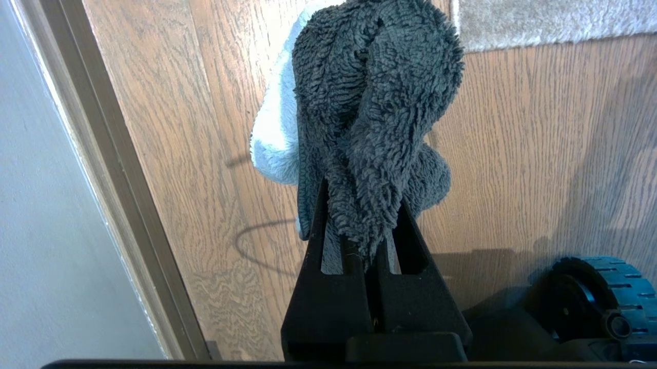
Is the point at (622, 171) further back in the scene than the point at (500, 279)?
Nope
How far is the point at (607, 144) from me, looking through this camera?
Looks like 423mm.
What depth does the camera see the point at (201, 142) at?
It's 430mm away.
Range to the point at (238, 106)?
Roughly 411mm from the viewpoint.
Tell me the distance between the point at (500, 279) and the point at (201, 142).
Best guess: 478mm.
